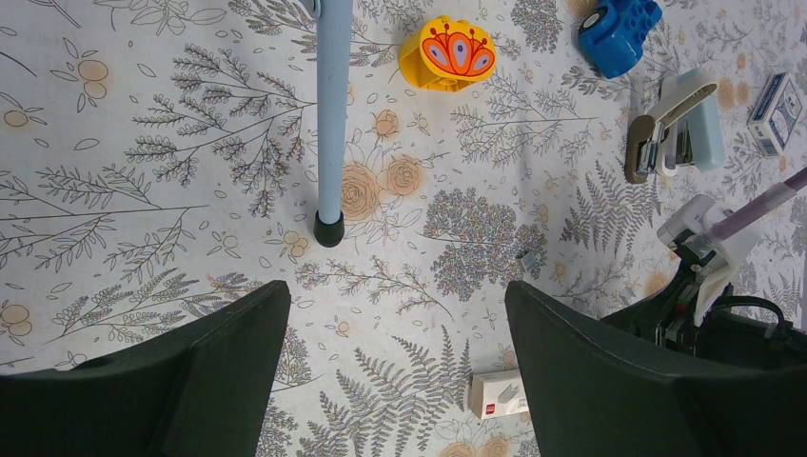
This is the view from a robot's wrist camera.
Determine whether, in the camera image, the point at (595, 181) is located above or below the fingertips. above
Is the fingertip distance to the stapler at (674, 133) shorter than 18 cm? no
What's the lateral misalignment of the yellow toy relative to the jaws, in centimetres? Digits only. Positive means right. +3.0
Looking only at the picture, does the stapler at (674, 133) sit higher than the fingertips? yes
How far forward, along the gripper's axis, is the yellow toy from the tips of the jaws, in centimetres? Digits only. 18.7
